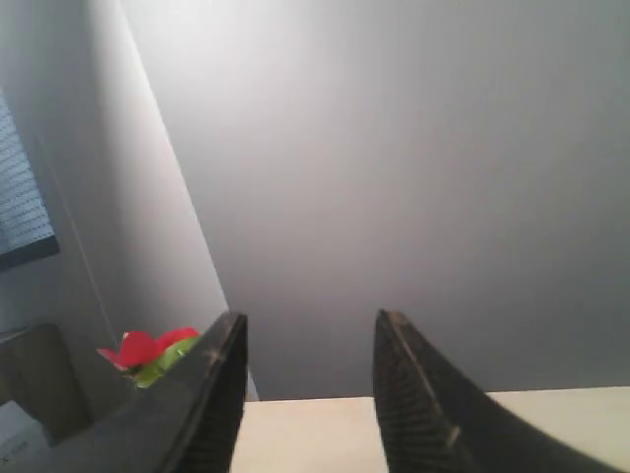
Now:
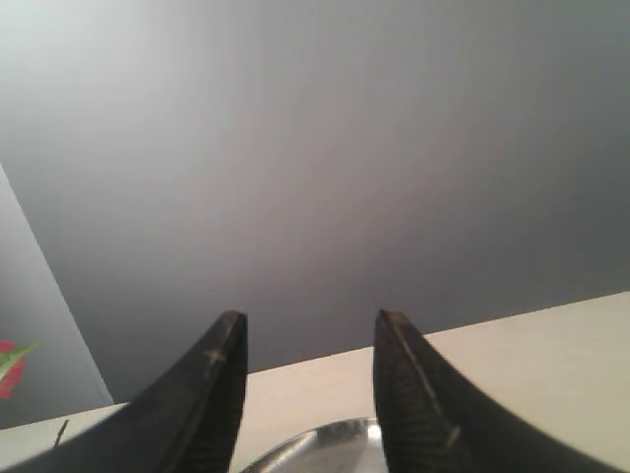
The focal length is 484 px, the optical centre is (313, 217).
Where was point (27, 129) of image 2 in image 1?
[209, 147]
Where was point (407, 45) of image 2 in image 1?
[593, 70]
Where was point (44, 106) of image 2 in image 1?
[225, 128]
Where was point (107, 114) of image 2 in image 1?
[277, 136]
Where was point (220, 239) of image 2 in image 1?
[369, 261]
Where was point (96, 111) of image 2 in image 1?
[268, 133]
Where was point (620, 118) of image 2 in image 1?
out of view
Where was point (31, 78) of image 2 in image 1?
[217, 102]
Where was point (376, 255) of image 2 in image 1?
[539, 296]
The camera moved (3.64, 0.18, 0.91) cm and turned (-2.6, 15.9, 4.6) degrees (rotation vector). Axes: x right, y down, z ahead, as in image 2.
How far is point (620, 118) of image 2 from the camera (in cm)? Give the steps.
In image 1: out of view, so can't triangulate
Estimated depth ≈ 86.0 cm
